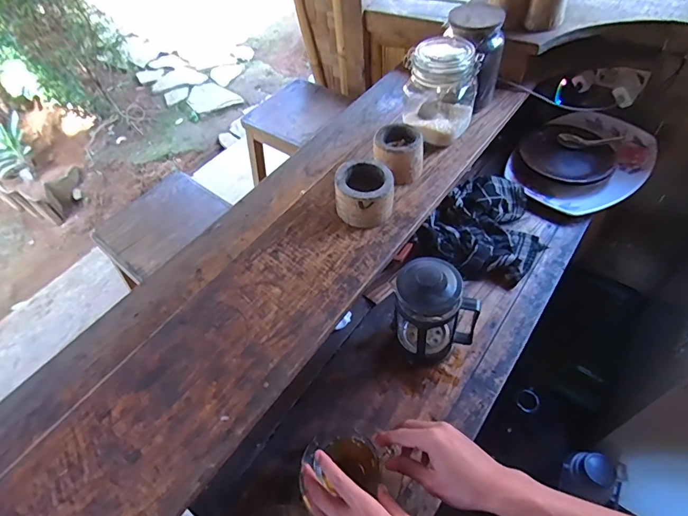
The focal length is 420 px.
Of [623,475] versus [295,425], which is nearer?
[295,425]

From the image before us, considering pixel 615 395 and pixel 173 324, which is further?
pixel 615 395

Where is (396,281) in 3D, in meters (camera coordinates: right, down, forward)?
(0.073, 0.032, 0.574)

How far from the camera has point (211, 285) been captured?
608mm

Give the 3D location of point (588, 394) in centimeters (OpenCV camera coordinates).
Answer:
(65.8, 36.6, 112.4)

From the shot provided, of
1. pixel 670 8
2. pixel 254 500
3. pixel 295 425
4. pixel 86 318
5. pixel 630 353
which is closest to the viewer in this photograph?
pixel 254 500

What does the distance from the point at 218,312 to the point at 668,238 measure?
1.349 m

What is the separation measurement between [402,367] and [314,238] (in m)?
0.247

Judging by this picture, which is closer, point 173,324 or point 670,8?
point 173,324

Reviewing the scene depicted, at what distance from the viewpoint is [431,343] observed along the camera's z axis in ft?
2.154

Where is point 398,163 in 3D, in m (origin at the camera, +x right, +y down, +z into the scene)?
(0.087, -0.152, 0.670)

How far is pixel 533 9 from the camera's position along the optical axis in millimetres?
759

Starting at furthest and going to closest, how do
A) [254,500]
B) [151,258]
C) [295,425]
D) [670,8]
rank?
1. [151,258]
2. [670,8]
3. [295,425]
4. [254,500]

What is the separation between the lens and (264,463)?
59.5 cm

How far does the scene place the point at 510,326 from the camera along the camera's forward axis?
686 mm

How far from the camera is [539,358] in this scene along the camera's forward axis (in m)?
1.171

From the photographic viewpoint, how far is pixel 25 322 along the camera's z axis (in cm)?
185.9

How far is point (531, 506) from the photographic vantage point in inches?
16.35

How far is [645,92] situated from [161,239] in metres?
1.192

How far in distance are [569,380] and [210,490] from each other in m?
0.983

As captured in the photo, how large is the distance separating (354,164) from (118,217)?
780mm

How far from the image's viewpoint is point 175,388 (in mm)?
515

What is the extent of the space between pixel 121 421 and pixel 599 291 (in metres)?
1.412
